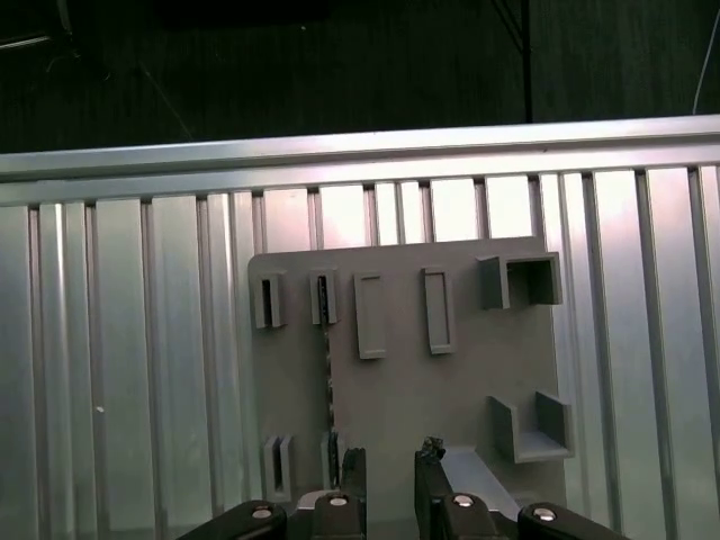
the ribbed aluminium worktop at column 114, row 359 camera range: 31cm
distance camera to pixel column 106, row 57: 112cm
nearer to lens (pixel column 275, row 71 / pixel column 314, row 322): Pixel column 314, row 322
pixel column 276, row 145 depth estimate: 32cm
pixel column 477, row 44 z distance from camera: 115cm
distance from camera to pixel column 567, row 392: 31cm
